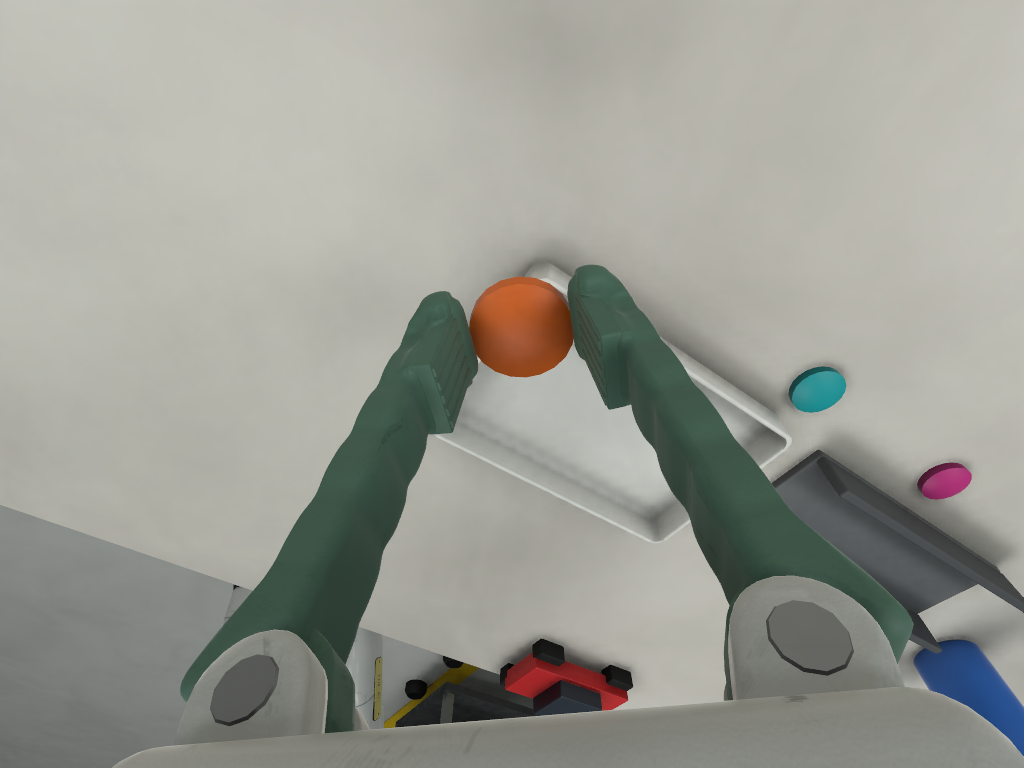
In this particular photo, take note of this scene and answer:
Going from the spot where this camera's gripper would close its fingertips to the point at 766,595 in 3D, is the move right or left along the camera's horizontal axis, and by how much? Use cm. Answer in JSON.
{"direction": "right", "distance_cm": 3.1}

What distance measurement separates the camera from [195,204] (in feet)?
0.97

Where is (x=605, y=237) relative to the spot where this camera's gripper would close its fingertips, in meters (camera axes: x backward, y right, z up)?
(-0.129, 0.052, 0.066)

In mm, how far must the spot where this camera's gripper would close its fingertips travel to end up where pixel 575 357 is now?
178

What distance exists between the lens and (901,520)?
1.278 ft

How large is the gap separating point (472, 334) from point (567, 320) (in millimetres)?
32

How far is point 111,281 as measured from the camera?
1.059 ft

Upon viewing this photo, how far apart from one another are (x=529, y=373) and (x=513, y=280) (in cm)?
3.4

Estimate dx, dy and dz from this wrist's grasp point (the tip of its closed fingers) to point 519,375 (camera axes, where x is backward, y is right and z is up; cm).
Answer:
(-0.8, 0.0, -1.7)

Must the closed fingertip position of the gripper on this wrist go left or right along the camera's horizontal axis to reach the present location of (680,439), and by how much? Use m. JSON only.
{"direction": "right", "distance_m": 0.031}

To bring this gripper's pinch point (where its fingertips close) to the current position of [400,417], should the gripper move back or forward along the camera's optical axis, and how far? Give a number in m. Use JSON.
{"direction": "back", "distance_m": 0.046}

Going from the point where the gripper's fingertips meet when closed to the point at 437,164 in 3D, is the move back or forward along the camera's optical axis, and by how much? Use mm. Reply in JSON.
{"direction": "forward", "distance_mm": 106}

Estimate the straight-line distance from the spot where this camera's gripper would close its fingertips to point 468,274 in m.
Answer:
0.15

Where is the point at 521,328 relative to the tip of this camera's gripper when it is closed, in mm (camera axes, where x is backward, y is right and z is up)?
(7, 0, -2)

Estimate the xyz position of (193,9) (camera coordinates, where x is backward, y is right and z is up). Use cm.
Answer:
(-24.3, -15.1, 17.7)

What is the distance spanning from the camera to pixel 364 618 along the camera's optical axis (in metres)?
0.54

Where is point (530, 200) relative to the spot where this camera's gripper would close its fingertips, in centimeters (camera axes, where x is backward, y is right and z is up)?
(-11.7, 0.8, 8.4)

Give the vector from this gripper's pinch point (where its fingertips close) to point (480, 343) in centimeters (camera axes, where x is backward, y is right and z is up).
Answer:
(0.1, -1.4, -0.7)

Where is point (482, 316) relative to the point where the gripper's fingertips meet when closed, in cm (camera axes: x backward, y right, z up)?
(0.7, -1.3, 0.2)

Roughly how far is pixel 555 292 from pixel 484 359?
34 millimetres
